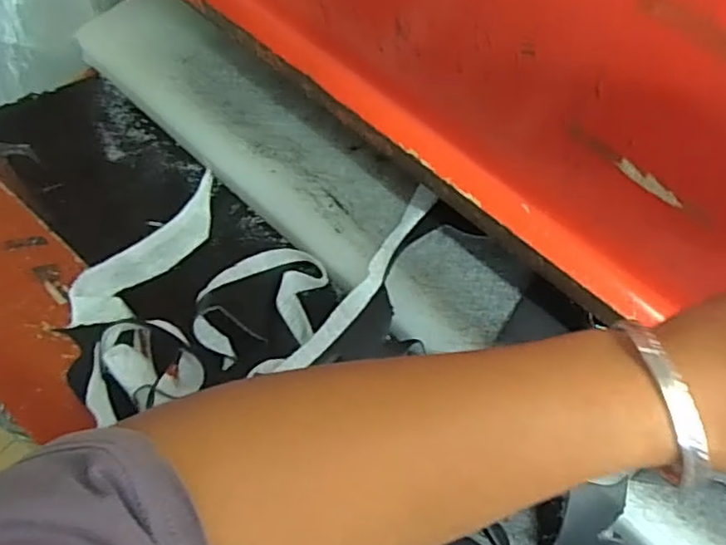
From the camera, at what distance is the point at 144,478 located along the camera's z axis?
193 mm

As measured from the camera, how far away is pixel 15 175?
0.52 meters

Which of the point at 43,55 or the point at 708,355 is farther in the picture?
the point at 43,55

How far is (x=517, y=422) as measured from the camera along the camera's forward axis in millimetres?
207

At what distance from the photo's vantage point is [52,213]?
20.15 inches

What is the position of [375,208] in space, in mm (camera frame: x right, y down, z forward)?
(10, -53, 522)

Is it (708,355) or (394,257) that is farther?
(394,257)

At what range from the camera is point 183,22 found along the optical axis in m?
0.57

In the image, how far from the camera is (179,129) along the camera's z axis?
554 millimetres

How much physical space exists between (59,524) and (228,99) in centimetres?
44.0

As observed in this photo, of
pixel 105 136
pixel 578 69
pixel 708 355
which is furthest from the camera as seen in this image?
pixel 105 136

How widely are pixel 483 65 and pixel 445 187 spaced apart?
0.10 meters

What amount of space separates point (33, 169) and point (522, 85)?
393 mm

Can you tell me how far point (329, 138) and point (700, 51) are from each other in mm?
313

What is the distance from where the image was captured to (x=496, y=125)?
42.2cm

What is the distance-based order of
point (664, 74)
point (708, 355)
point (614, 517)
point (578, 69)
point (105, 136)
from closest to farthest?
point (708, 355) → point (664, 74) → point (578, 69) → point (614, 517) → point (105, 136)

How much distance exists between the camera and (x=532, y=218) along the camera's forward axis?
444 millimetres

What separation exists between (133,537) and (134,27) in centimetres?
51.7

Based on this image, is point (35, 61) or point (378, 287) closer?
point (378, 287)

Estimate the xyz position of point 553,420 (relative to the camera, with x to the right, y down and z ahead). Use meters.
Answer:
(0.063, 0.049, 0.208)

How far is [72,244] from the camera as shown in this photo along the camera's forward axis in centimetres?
50.9

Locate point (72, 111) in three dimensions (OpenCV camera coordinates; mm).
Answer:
(-257, -142, 558)

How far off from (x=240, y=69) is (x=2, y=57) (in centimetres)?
21.2
